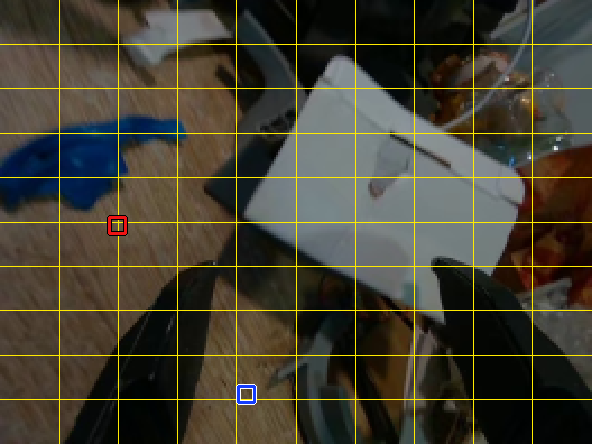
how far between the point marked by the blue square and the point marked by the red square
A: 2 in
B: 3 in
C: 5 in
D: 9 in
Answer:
B
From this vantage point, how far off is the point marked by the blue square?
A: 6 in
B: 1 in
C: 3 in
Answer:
A
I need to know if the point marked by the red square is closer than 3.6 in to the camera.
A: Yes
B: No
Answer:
B
